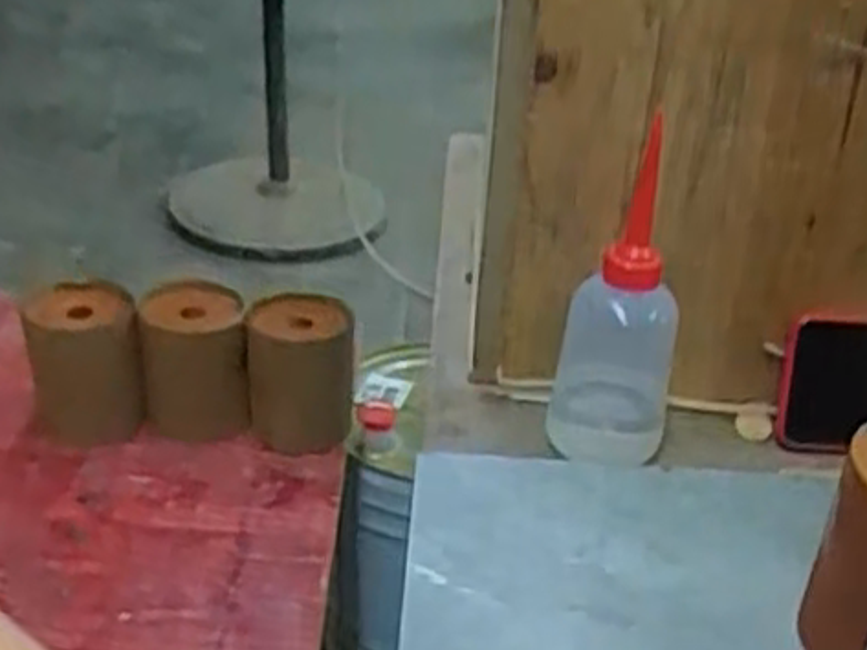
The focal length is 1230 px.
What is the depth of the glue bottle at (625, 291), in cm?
62.5
